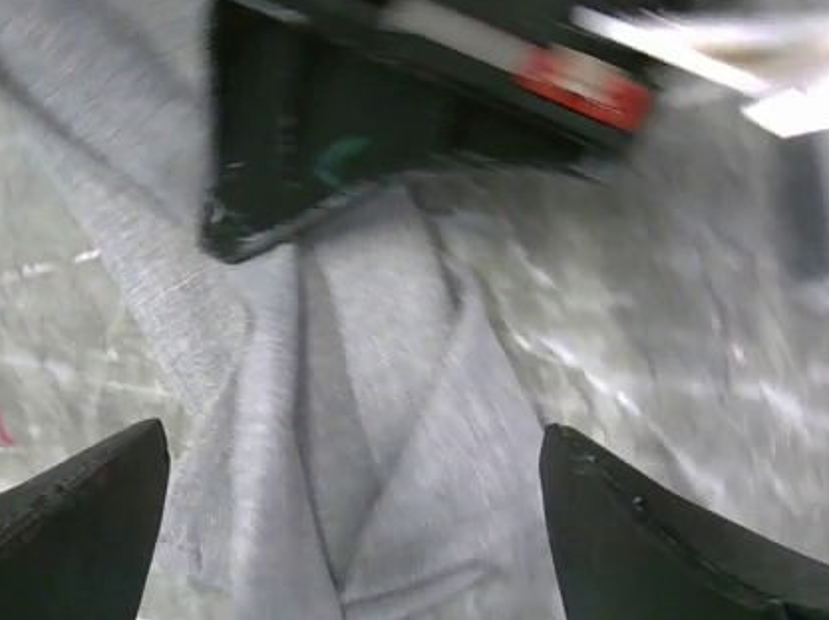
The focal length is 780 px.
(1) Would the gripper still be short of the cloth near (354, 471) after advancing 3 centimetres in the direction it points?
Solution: Yes.
